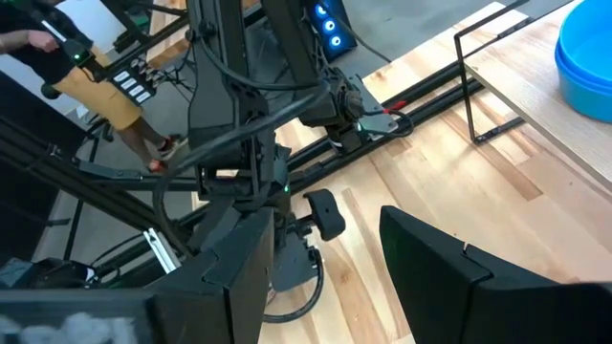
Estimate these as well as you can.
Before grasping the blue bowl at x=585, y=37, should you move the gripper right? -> Yes
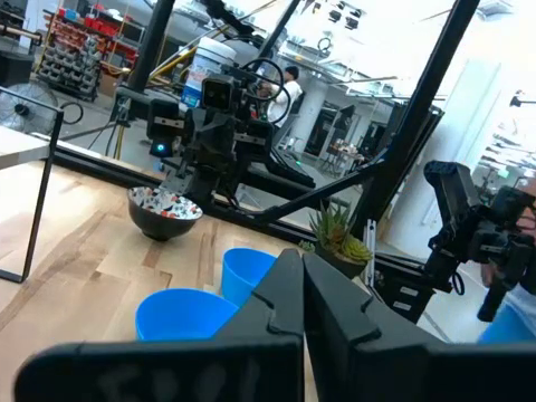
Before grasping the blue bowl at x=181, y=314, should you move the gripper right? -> No
